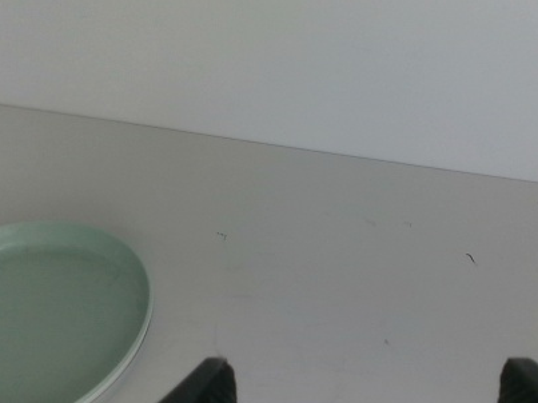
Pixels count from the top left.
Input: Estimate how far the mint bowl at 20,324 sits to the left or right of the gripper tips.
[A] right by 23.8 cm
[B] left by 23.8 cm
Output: [B] left by 23.8 cm
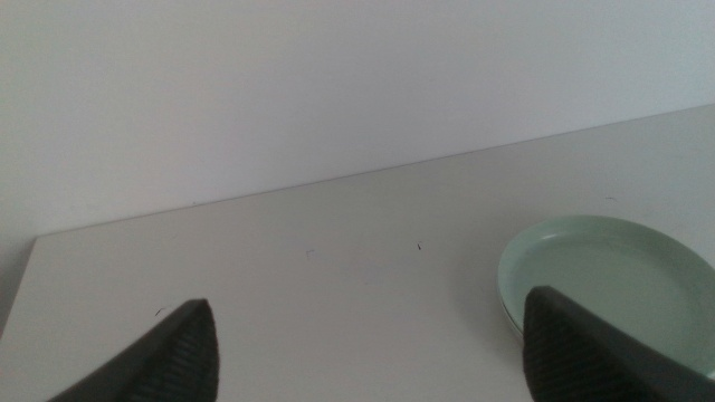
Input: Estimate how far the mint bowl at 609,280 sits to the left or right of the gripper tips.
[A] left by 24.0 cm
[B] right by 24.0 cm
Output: [B] right by 24.0 cm
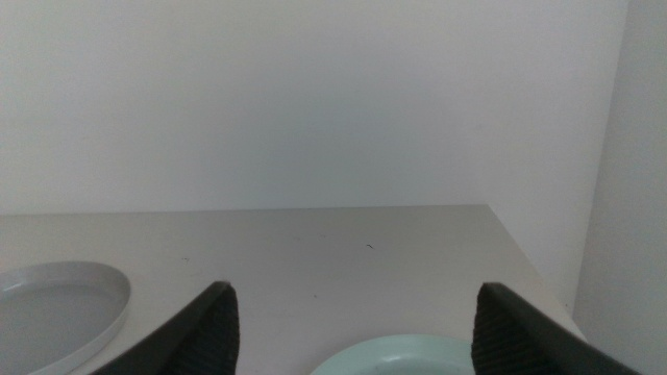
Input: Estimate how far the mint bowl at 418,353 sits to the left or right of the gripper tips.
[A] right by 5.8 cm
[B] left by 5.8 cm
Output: [A] right by 5.8 cm
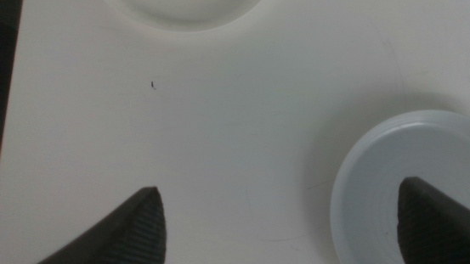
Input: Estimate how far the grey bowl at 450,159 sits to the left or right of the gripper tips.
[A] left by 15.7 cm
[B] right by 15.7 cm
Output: [B] right by 15.7 cm
